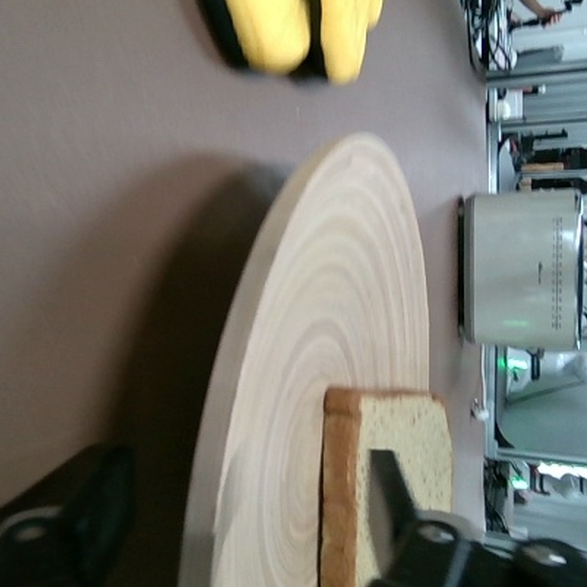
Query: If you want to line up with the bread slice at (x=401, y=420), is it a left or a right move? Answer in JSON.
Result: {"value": "right"}
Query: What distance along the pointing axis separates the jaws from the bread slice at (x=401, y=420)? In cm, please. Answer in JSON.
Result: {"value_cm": 12.8}
